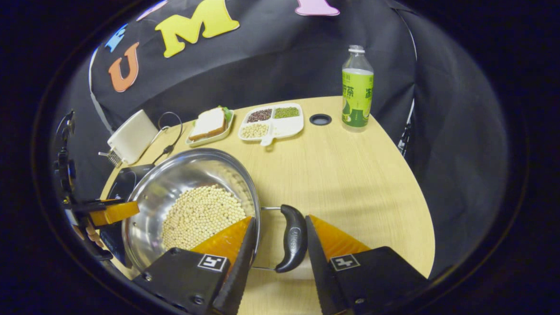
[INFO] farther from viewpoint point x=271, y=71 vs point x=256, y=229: point x=271, y=71
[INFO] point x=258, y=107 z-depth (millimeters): 480
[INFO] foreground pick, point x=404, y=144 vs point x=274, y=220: point x=274, y=220
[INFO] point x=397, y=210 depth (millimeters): 165
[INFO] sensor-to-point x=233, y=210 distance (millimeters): 205
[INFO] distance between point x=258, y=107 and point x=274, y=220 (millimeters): 406
